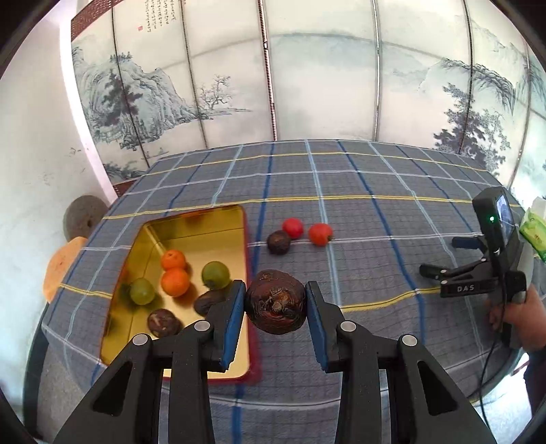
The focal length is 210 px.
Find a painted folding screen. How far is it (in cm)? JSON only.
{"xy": [307, 85], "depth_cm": 75.2}
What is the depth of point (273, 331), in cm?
10.3
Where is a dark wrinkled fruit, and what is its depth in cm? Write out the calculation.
Location: (279, 241)
Endpoints: (278, 230), (278, 255)
Apparent size = 255 - 230 = 25 px
True size ≈ 3.5 cm
Depth = focal length × true size / apparent size = 210 × 3.5 / 25 = 29.4 cm
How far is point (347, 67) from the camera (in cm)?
66.3
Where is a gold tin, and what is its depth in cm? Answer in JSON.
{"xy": [191, 236], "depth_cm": 33.6}
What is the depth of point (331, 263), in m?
0.273
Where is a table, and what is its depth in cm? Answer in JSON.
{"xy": [375, 191], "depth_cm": 38.6}
